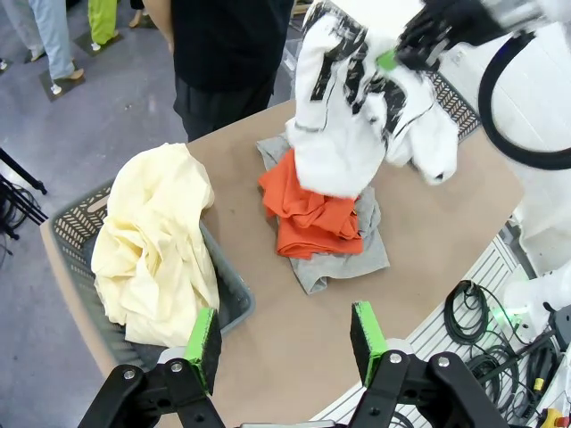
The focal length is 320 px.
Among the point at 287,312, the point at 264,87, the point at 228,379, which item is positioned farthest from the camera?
the point at 264,87

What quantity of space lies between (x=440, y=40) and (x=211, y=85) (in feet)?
2.28

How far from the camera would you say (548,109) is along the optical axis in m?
1.28

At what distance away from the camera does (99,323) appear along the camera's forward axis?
1.314 feet

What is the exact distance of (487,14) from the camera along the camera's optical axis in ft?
0.70

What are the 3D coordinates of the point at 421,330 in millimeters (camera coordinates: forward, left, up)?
(747, -357, -299)

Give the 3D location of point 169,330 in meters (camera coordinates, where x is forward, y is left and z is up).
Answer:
(0.443, 0.172, -0.174)

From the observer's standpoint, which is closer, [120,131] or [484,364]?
[484,364]

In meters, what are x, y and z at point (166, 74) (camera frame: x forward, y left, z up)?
(1.829, 0.748, 0.894)

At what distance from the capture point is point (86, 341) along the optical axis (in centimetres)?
47.5

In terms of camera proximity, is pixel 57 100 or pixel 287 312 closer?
pixel 287 312

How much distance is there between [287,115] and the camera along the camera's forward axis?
743 mm

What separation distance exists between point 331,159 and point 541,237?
1.96 metres

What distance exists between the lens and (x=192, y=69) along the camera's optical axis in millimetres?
785

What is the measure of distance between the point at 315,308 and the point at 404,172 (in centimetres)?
39.8

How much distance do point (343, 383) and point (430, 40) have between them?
556 mm

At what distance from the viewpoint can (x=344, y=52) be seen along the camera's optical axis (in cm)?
34.9

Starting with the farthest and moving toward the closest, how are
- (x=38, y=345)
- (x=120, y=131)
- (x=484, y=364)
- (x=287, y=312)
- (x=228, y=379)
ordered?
(x=120, y=131), (x=38, y=345), (x=484, y=364), (x=287, y=312), (x=228, y=379)

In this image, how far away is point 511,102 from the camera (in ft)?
4.90

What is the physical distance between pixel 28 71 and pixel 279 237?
8.052 feet

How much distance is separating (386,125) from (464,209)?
0.51 meters

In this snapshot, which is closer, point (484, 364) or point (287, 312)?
point (287, 312)

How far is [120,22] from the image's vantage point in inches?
78.43
